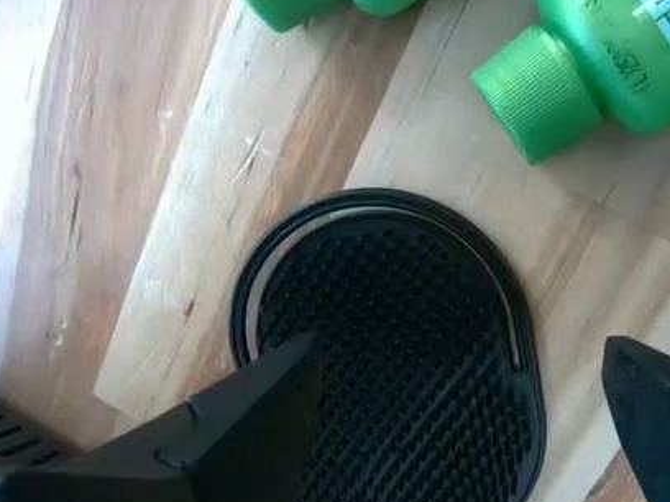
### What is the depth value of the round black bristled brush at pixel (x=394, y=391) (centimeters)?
13.7 cm

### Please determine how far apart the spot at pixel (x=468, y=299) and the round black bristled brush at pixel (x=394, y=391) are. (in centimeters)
3.2 cm

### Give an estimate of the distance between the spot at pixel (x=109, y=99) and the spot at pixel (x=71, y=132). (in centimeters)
1.5 cm

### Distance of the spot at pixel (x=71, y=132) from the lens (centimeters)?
15.9 cm

